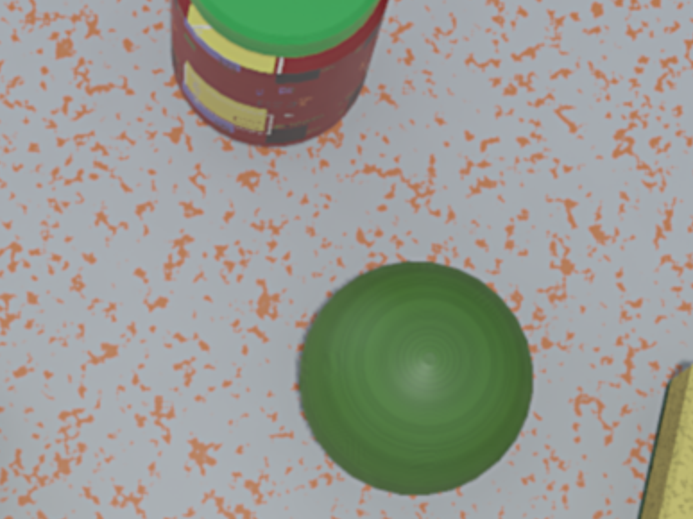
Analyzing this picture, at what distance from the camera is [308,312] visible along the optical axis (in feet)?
2.218

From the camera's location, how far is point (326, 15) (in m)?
0.586

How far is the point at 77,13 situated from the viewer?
0.690m

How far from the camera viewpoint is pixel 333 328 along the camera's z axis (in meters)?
0.622

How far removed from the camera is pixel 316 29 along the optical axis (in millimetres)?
585

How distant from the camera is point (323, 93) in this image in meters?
0.633

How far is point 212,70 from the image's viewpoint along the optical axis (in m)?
0.623

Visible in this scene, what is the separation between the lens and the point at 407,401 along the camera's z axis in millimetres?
608

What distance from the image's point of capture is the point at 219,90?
0.636 meters
